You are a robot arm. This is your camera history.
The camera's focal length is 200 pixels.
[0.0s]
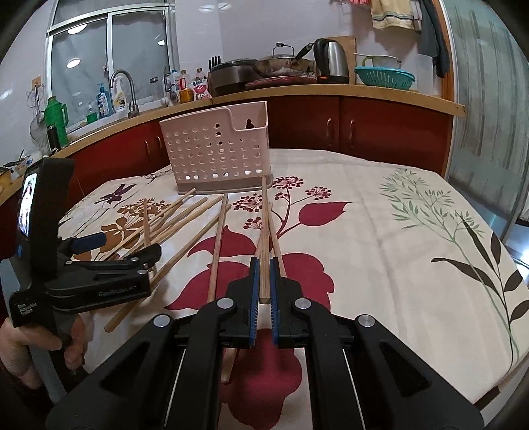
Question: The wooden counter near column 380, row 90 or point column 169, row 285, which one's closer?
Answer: point column 169, row 285

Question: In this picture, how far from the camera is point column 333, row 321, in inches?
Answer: 2.7

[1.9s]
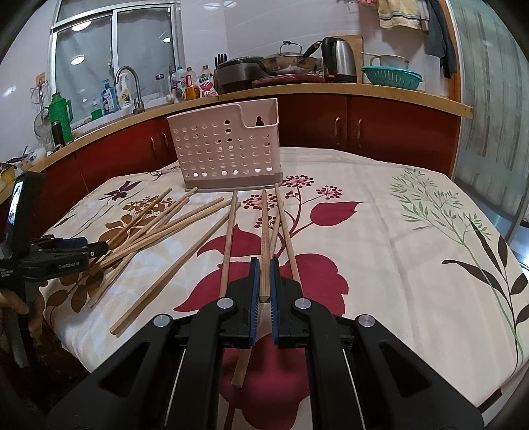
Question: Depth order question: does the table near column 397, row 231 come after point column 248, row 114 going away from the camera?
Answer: no

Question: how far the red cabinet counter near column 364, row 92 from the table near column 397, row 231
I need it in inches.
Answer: 19.7

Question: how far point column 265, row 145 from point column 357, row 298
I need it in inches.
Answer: 9.7

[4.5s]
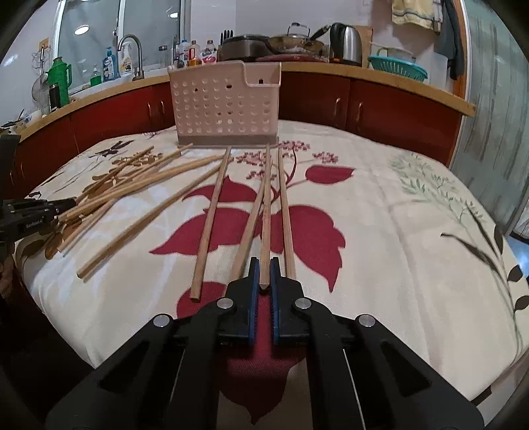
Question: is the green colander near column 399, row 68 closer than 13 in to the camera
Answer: no

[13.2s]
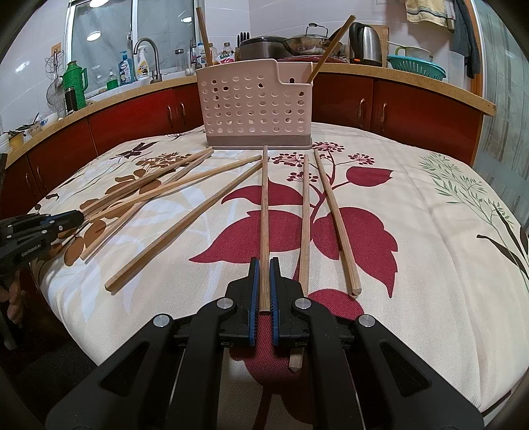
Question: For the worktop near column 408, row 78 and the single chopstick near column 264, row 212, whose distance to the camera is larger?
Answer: worktop

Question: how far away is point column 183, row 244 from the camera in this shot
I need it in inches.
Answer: 6.0

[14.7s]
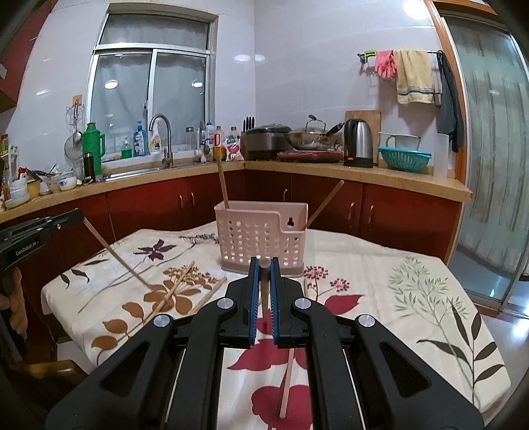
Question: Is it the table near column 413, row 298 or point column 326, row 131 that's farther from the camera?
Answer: point column 326, row 131

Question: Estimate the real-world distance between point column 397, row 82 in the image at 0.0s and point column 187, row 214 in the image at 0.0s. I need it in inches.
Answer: 36.2

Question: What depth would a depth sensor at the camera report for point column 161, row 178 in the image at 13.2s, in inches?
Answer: 10.2

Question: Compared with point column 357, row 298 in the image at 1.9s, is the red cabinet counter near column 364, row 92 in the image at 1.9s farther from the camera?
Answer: yes

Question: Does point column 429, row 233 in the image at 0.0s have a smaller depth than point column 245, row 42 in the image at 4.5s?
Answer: yes

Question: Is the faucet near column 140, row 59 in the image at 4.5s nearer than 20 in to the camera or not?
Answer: no

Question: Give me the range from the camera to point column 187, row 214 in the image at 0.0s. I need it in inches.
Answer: 12.1

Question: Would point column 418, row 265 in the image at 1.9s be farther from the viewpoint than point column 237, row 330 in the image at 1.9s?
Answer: yes

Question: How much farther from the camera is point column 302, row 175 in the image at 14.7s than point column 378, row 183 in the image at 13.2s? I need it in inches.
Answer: 26.4

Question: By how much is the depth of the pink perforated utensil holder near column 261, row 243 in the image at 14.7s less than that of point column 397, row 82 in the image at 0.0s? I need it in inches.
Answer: 7.4

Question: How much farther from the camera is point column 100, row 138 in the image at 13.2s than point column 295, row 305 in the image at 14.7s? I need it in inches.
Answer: 20.6

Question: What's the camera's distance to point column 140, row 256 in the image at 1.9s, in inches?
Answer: 8.8

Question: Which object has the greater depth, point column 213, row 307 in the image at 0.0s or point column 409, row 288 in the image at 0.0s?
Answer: point column 409, row 288 in the image at 0.0s

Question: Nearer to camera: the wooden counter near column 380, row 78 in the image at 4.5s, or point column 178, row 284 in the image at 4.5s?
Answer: point column 178, row 284 in the image at 4.5s

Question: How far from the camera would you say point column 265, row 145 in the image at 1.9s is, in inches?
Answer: 12.1

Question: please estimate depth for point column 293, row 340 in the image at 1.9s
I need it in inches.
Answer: 2.6

